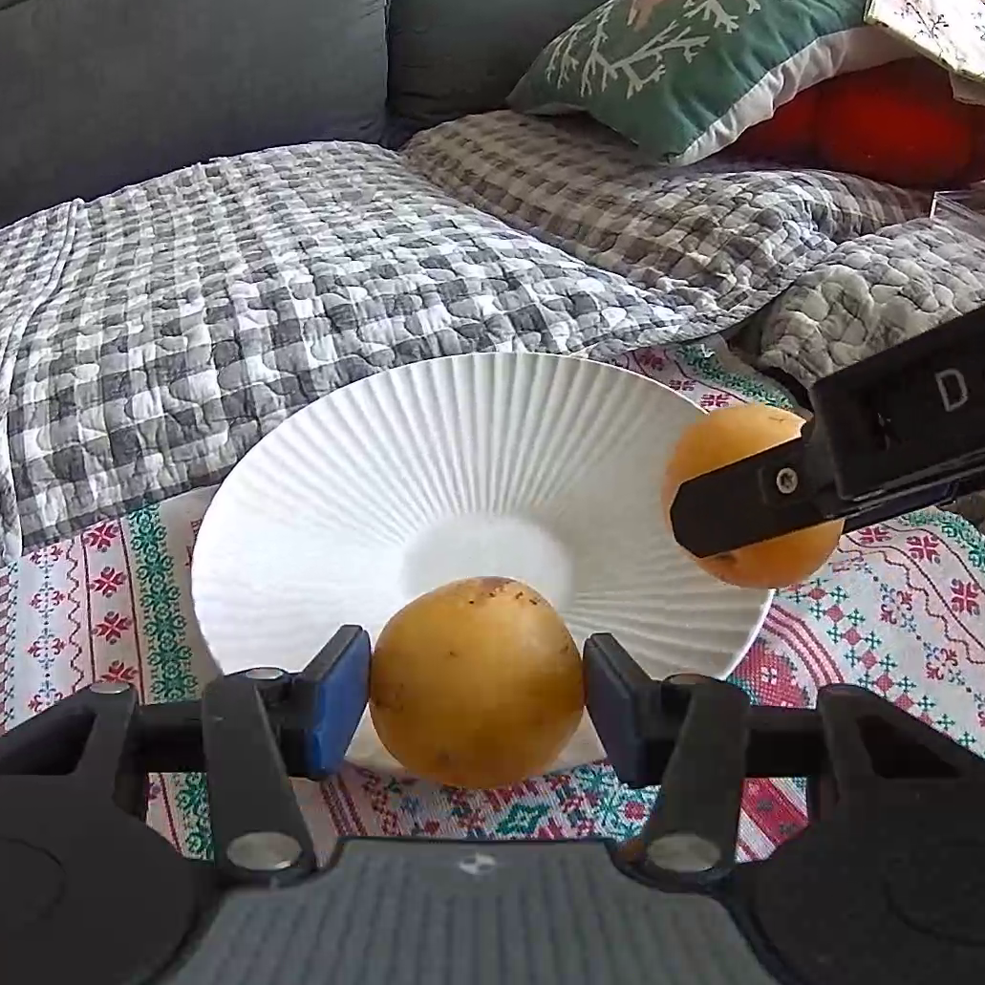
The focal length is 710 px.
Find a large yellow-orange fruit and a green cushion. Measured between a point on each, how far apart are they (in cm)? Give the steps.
Large yellow-orange fruit: pixel (478, 695), depth ≈ 13.7 cm
Green cushion: pixel (690, 57), depth ≈ 43.0 cm
Gap across the image ≈ 37.9 cm
Depth gap = 43.0 - 13.7 = 29.3 cm
Straight-line distance = √(gap across the image² + depth gap²) = √(37.9² + 29.3²) = 47.9 cm
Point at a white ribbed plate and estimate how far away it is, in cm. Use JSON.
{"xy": [525, 467], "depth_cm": 31.1}
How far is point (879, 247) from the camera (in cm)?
36.4
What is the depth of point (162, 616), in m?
0.28
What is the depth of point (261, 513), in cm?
27.6
